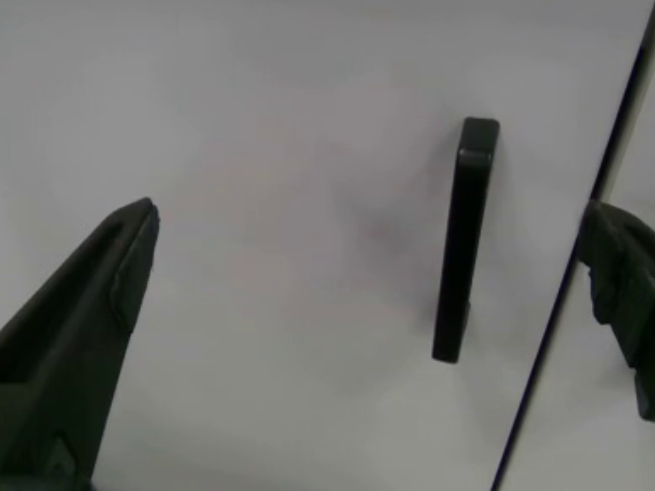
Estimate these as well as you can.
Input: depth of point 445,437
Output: 0.303 m
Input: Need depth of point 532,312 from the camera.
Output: 0.226 m
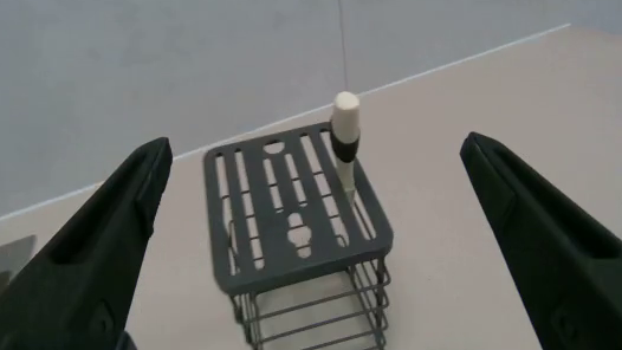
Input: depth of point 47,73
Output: 0.560 m
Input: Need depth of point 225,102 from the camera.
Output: 0.713 m
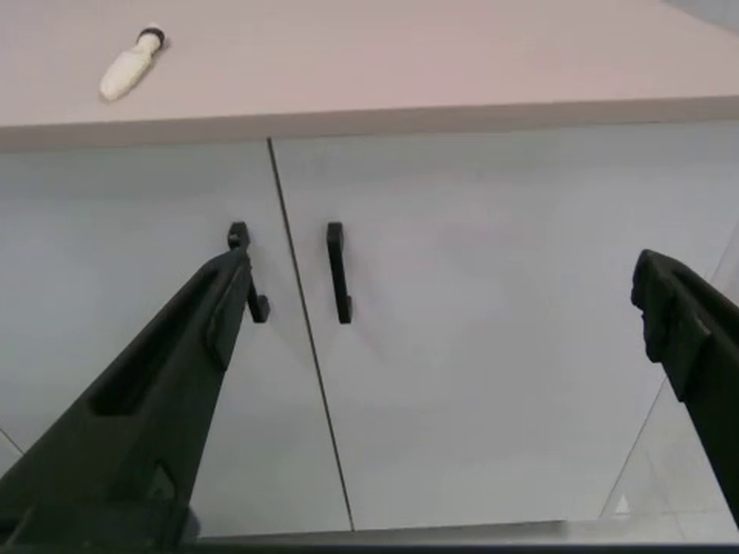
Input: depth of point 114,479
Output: 0.068 m
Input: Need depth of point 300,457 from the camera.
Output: 0.668 m
